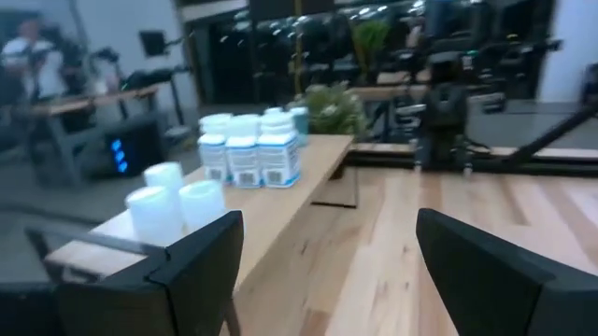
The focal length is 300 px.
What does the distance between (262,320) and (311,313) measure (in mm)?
61

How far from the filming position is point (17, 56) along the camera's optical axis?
2858 millimetres

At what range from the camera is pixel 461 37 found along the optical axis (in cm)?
54.8

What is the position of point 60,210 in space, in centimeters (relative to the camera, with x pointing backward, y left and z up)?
(-244.6, 197.5, -32.3)

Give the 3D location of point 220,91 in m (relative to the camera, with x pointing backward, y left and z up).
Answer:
(-4.062, 1.087, 1.065)

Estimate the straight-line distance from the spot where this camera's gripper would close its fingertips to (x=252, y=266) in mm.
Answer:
148

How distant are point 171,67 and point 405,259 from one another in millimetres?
4071

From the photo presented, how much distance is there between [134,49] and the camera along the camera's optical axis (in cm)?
367.9

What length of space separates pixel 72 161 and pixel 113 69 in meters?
1.216

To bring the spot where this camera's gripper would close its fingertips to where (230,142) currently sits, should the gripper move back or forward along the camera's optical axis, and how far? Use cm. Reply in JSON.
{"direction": "forward", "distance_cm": 24.5}

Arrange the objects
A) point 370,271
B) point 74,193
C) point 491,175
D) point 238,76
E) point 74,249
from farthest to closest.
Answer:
point 238,76, point 74,193, point 491,175, point 370,271, point 74,249

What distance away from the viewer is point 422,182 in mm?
669

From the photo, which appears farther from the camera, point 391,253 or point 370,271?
point 391,253

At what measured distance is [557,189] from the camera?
0.585 meters

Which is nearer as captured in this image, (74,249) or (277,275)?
(74,249)

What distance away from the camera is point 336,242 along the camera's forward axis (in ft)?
1.637

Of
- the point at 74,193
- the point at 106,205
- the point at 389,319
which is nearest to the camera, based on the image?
the point at 389,319

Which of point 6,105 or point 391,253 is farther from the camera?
point 6,105

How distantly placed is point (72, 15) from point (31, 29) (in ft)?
1.390

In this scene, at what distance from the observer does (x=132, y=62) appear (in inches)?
144.70

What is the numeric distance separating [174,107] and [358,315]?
3.895 m

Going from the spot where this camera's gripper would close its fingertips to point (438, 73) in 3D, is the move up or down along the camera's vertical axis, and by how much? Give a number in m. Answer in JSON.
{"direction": "up", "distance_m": 0.196}

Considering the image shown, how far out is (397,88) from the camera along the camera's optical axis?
6.748 ft

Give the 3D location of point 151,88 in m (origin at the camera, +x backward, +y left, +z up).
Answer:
(-3.434, 1.713, 0.947)

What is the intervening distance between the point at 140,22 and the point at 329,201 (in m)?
4.168

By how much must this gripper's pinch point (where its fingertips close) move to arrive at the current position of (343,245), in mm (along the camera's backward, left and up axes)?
(-380, -57, -101)

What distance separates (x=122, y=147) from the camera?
298.3cm
